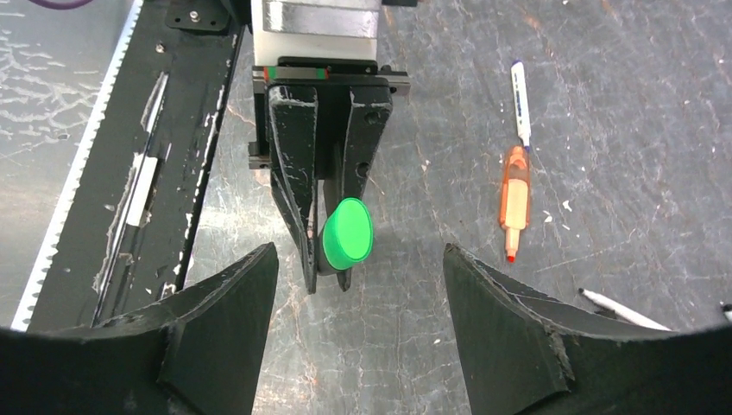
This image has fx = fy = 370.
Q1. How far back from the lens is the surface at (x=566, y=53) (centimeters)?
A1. 42.4

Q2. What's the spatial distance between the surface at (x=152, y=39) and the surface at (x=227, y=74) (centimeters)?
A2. 9.7

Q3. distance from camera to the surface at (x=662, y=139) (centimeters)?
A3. 38.9

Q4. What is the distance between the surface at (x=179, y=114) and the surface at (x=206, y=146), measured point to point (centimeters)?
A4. 4.8

